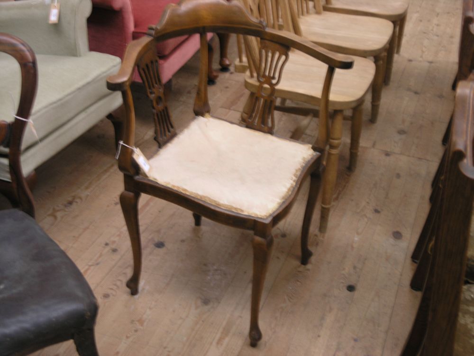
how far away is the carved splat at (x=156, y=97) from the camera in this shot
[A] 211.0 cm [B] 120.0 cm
A
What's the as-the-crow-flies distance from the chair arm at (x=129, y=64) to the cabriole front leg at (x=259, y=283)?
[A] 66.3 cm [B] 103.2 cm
A
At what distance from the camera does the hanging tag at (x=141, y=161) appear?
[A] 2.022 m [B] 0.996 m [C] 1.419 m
A
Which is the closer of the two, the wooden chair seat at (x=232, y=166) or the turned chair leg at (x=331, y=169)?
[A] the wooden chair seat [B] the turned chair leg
A
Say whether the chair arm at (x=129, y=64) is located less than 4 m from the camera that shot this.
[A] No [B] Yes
B
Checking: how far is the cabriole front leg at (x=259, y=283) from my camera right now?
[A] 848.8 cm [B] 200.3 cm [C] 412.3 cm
B
